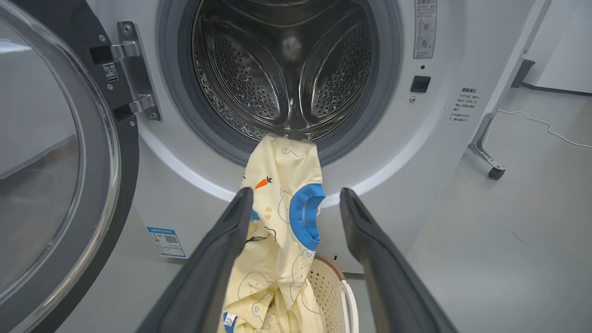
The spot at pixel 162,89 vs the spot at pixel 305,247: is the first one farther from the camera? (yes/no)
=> no
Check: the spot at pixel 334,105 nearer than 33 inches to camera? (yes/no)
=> yes
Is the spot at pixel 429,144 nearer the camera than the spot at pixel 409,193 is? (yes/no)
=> yes
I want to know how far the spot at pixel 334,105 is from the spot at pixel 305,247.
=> The actual distance between the spot at pixel 334,105 and the spot at pixel 305,247 is close to 10 inches.
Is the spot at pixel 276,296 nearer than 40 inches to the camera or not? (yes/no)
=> yes
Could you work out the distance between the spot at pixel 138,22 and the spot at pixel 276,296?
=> The spot at pixel 276,296 lies at a distance from the spot at pixel 138,22 of about 20 inches.
